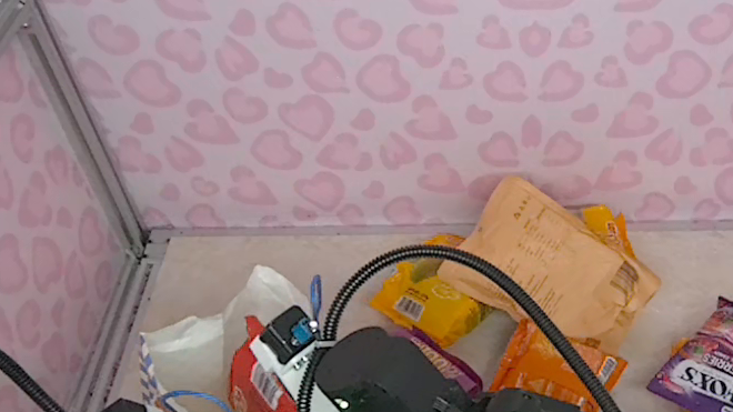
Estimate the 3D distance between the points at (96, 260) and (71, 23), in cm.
33.5
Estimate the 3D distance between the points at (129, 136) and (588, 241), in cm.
63.4
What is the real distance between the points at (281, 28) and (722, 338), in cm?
65.4
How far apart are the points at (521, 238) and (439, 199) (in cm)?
18.8
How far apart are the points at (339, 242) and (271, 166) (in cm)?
14.5
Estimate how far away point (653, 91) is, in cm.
109.5
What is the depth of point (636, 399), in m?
1.044
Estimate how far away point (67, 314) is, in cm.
110.4
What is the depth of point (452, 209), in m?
1.196
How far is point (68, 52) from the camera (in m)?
1.026
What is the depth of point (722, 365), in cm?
98.4
